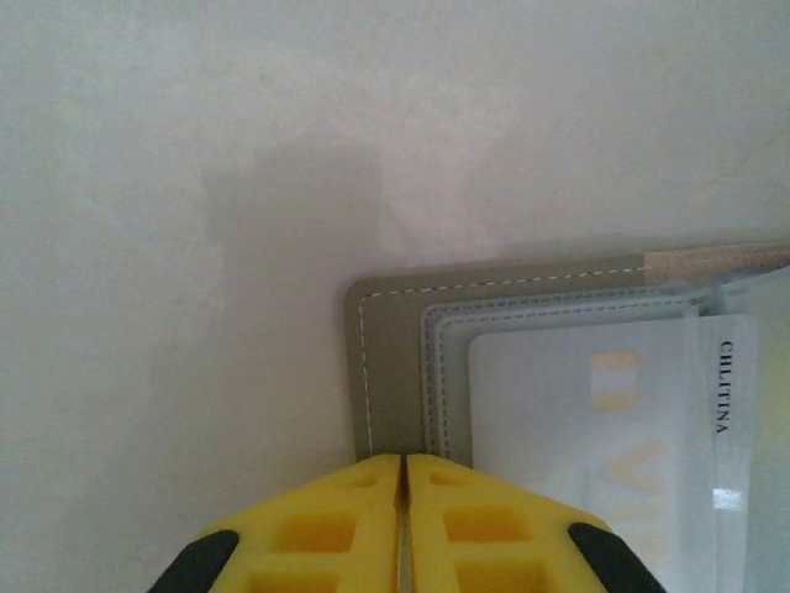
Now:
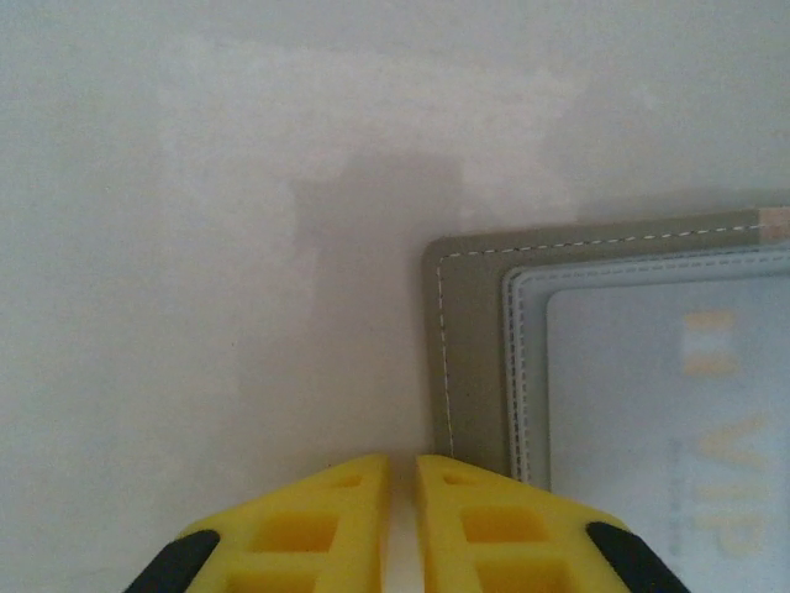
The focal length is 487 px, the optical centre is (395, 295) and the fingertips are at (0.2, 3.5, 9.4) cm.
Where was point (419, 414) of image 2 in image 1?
[341, 446]
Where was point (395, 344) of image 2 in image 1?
[317, 379]
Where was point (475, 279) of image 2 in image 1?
[395, 317]
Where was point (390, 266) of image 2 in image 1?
[312, 303]
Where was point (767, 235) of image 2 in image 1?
[650, 276]
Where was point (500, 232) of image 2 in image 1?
[418, 273]
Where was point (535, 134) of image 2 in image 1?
[458, 171]
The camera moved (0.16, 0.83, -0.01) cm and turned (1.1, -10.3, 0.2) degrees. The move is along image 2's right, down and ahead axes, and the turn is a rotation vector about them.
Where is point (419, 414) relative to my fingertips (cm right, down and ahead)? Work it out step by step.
Match in image 1: (341, 446)
Lens distortion: small
Corrected for the turn = (341, 446) rotated by (-1.1, 10.3, -0.2) degrees = (429, 456)
Parallax in y = 456 - 414 = 42 px
Pixels from centre = 456 - 295 = 161 px
Depth = (focal length * move down - pixels from centre * move ahead) / parallax = (487 * 0.83 - 161 * (-0.01)) / 42 = (404.21 - (-1.61)) / 42 = 405.82 / 42 = 9.7 cm
Right of the camera = (x - centre x) * depth / focal length = (419 - 395) * 9.7 / 487 = 0.5 cm
Down from the camera = (y - centre y) * depth / focal length = (414 - 295) * 9.7 / 487 = 2.4 cm
From the fingertips = (right, down, depth) - fingertips = (0.5, 2.4, 9.7) - (0.2, 3.5, 9.4) = (0.3, -1.1, 0.3) cm
Would the fingertips close on that exact spot? maybe
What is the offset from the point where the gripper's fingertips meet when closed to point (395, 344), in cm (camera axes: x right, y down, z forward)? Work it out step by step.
Match in image 1: (317, 379)
Lens distortion: small
Corrected for the turn = (317, 379) rotated by (-1.1, 10.3, -0.2) degrees = (405, 388)
Parallax in y = 388 - 344 = 44 px
Pixels from centre = 388 - 295 = 93 px
Depth = (focal length * move down - pixels from centre * move ahead) / parallax = (487 * 0.83 - 93 * (-0.01)) / 44 = (404.21 - (-0.93)) / 44 = 405.14 / 44 = 9.2 cm
Right of the camera = (x - centre x) * depth / focal length = (395 - 395) * 9.2 / 487 = 0.0 cm
Down from the camera = (y - centre y) * depth / focal length = (344 - 295) * 9.2 / 487 = 0.9 cm
From the fingertips = (right, down, depth) - fingertips = (0.0, 0.9, 9.2) - (0.2, 3.5, 9.4) = (-0.2, -2.6, -0.2) cm
Would the fingertips close on that exact spot? no
